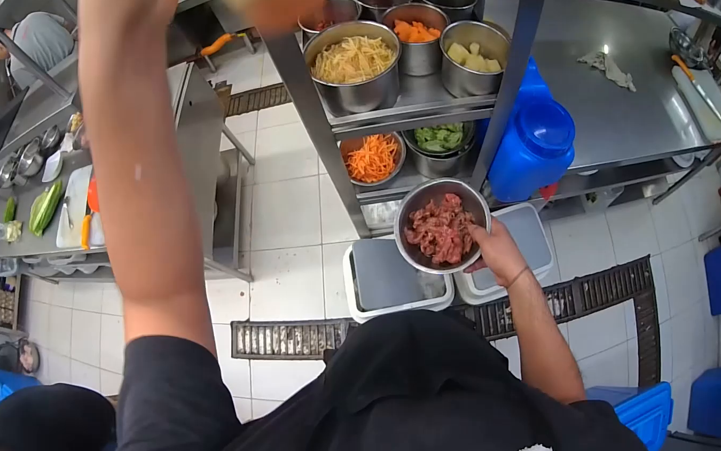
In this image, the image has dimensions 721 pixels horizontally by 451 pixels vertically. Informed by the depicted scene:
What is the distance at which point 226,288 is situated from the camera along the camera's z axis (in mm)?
1716

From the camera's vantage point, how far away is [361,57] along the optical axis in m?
0.470

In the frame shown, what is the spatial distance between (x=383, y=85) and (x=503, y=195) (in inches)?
15.76

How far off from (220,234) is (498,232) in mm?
1332

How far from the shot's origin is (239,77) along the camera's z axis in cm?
216.0

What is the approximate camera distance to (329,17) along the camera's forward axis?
54.6 cm

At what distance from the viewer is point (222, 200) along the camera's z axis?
1.559 m

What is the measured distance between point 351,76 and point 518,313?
1.495ft

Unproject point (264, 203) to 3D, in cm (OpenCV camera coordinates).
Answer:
(-53.4, -12.1, 178.1)

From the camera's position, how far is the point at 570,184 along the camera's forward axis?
1.122m

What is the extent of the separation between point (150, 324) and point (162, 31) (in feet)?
0.797

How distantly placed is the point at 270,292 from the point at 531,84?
1.460 metres

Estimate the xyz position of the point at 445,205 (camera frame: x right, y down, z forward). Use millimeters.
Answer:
(161, -36, 607)

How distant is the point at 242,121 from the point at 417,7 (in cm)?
173.9

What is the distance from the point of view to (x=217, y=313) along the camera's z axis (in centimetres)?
162.3

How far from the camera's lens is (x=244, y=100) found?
6.822 feet

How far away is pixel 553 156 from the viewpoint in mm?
546

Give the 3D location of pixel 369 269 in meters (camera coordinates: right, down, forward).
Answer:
(0.026, 0.122, 0.905)
